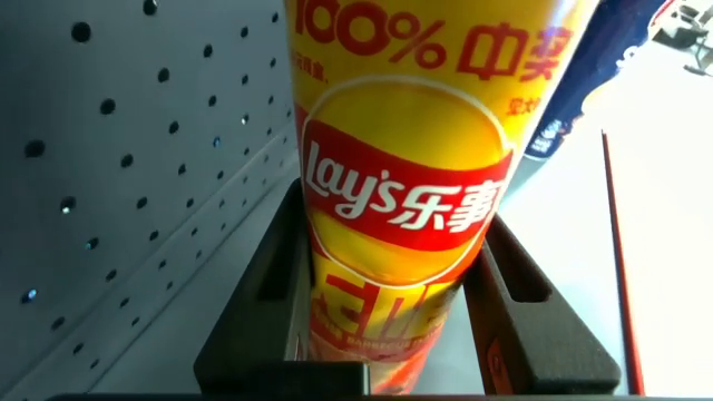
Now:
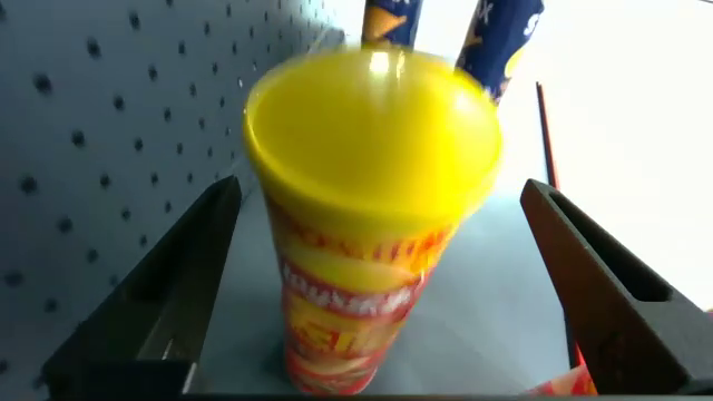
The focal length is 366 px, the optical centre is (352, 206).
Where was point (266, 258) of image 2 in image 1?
hidden
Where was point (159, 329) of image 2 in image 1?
on the gripper
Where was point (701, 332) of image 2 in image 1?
on the gripper
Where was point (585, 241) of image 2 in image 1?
on the gripper
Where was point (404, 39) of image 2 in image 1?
hidden
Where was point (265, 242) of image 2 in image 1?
hidden
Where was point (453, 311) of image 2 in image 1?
hidden
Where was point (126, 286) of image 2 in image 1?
on the gripper
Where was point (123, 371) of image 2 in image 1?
on the gripper
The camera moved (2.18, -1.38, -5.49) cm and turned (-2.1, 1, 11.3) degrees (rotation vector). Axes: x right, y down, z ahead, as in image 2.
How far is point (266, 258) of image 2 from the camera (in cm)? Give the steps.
Match in image 1: hidden, so can't triangulate
Estimated depth ≈ 30.1 cm
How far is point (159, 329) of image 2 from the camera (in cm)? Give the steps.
Match in image 1: it moves with the camera, so can't triangulate
Estimated depth ≈ 7.2 cm
